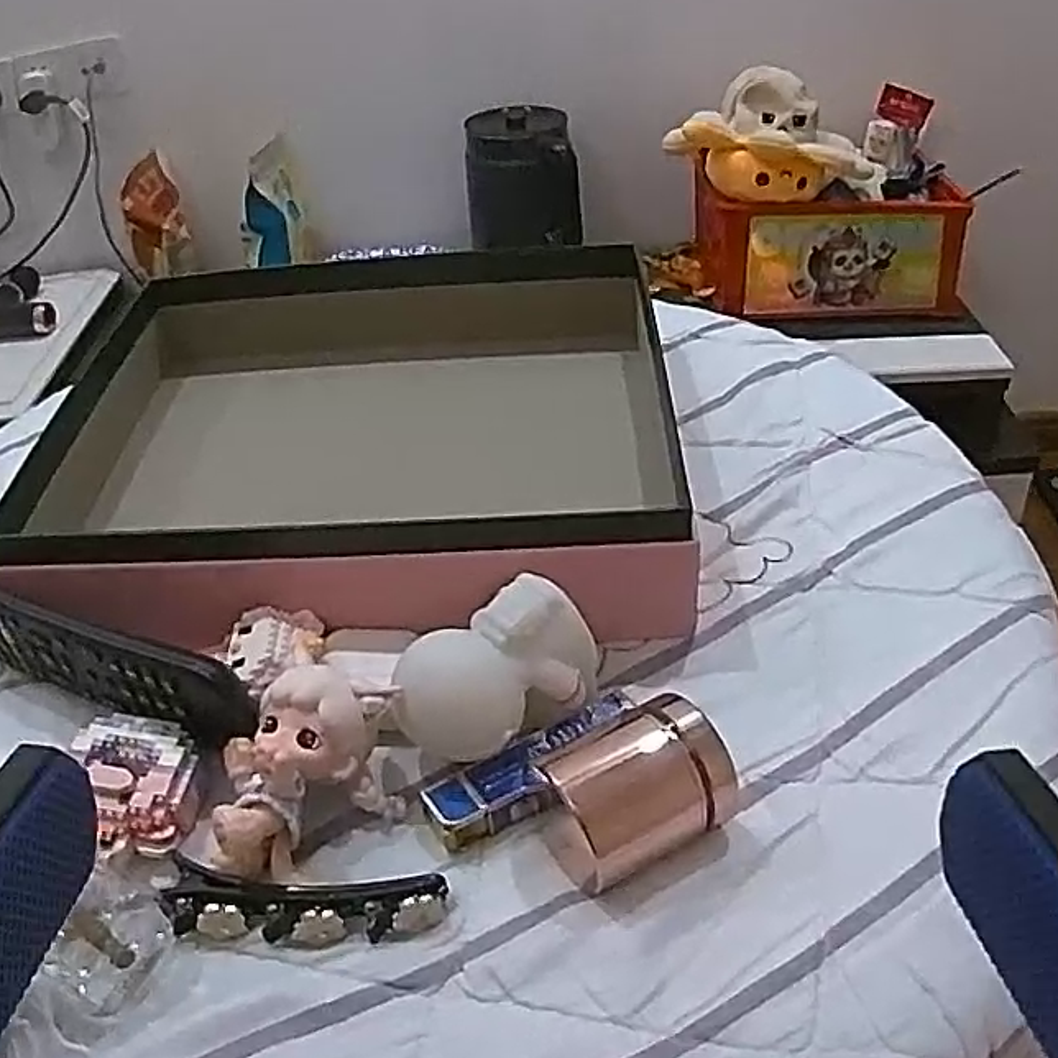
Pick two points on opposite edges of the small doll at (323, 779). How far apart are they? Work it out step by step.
True span ≈ 5.4 cm
Edges: (223, 757), (381, 792)
Apparent span = √((381 − 223)² + (792 − 757)²) = 162 px
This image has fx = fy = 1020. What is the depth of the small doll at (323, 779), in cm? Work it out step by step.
Depth = focal length × true span ÷ apparent span = 1020 × 5.4 ÷ 162 = 34.0 cm
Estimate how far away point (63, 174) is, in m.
1.31
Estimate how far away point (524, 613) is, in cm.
33.1
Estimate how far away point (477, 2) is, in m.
1.21
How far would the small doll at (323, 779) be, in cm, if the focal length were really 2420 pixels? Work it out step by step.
Depth = focal length × true span ÷ apparent span = 2420 × 5.4 ÷ 162 = 80.7 cm
